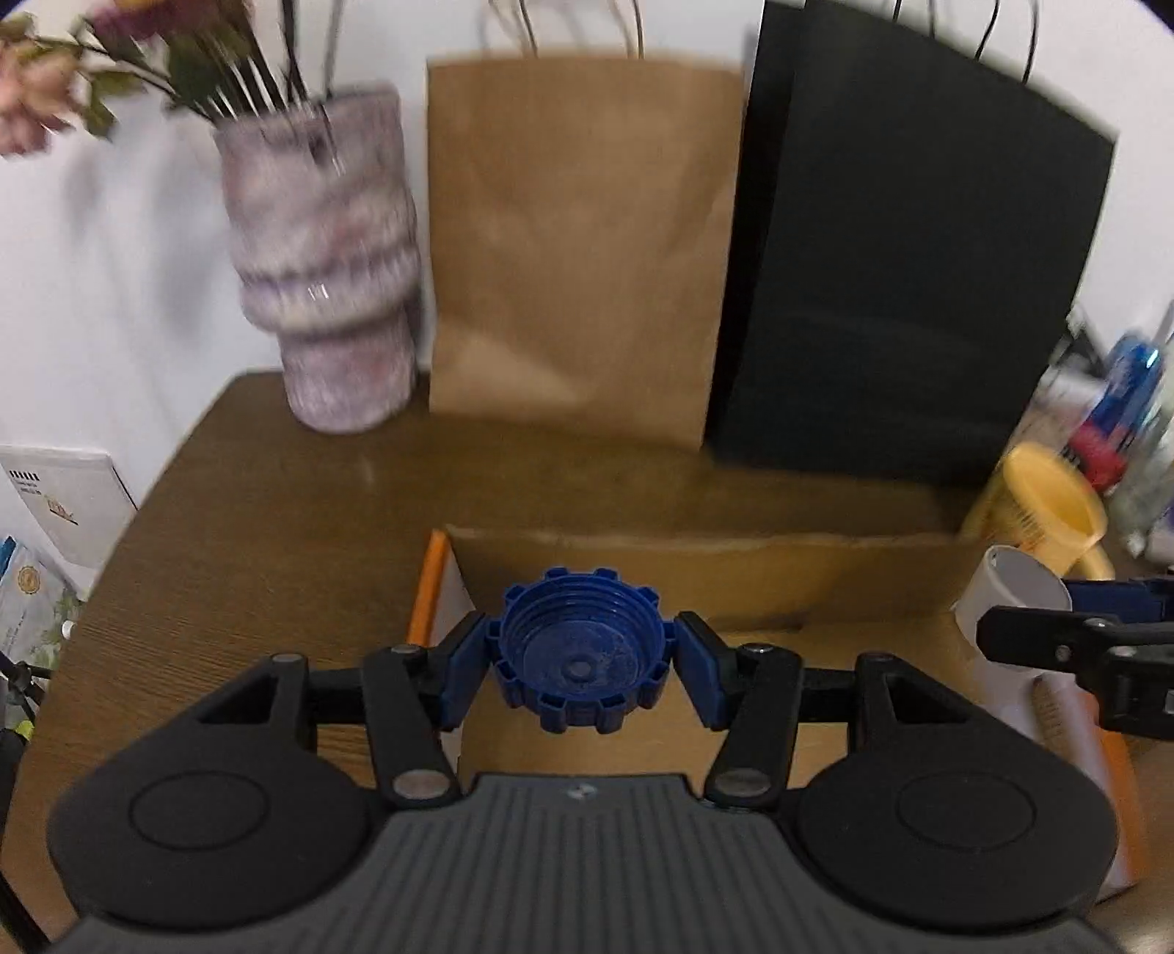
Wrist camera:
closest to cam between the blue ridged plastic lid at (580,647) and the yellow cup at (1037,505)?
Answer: The blue ridged plastic lid
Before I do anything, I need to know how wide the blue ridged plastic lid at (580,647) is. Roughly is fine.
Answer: About 5 centimeters
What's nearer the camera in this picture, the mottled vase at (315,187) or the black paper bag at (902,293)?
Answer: The mottled vase
